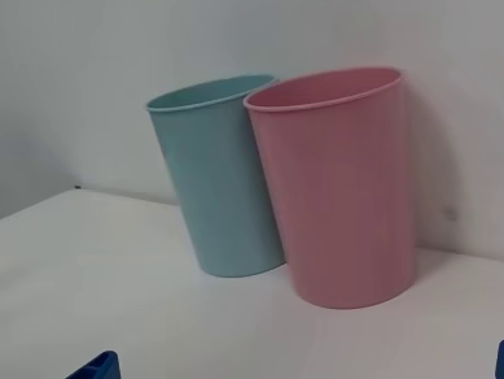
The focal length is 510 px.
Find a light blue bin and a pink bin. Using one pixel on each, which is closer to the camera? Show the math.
Light blue bin: at (215, 179), depth ≈ 58.7 cm
Pink bin: at (337, 187), depth ≈ 48.3 cm
Depths: 48.3 < 58.7
Closer: pink bin
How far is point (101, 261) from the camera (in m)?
0.762
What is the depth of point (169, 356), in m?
0.522
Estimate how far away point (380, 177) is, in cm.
49.0
